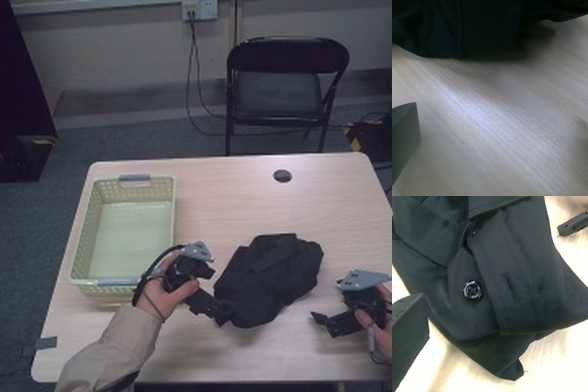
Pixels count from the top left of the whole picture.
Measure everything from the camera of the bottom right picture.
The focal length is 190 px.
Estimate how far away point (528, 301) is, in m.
0.100
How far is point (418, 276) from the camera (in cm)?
16.2
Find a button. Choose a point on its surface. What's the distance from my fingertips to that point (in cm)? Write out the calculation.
Where the fingertips would meet: pixel (512, 300), depth ≈ 11.4 cm
Button: pixel (472, 289), depth ≈ 10.1 cm
Ahead = object depth − fingertip depth = 10.1 − 11.4 = -1.3 cm
Right of the fingertips ≈ -2.2 cm
Down from the fingertips ≈ -0.6 cm
Total distance = √(ahead² + right² + down²) = √((-1.3)² + (-2.2)² + (-0.6)²) = 2.6 cm
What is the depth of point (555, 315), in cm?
10.6
